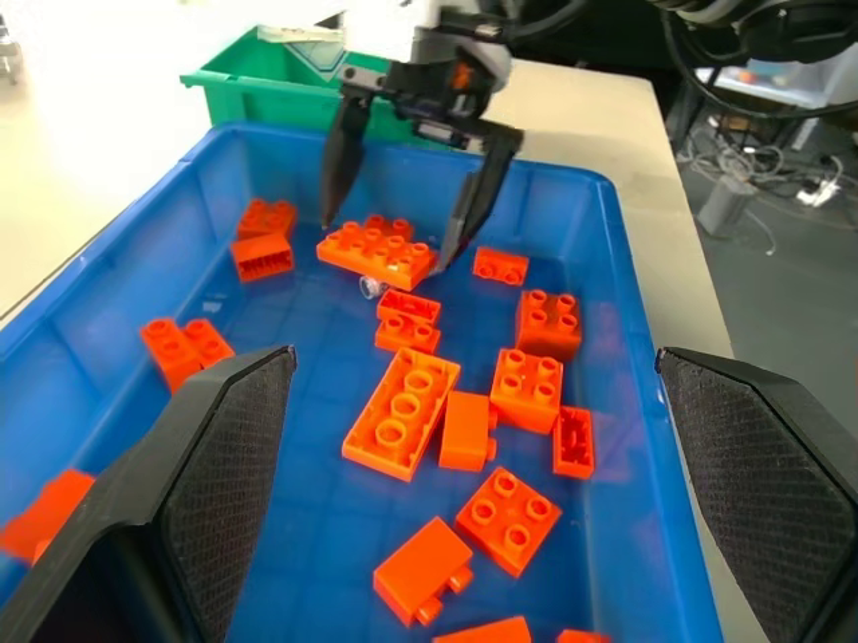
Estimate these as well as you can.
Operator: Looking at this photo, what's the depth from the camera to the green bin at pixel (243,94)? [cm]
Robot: Roughly 32 centimetres
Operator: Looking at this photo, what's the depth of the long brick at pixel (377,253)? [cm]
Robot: Roughly 28 centimetres
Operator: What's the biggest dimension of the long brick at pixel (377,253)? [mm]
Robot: Roughly 61 millimetres
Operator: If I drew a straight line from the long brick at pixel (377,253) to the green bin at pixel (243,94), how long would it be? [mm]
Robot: Roughly 140 millimetres
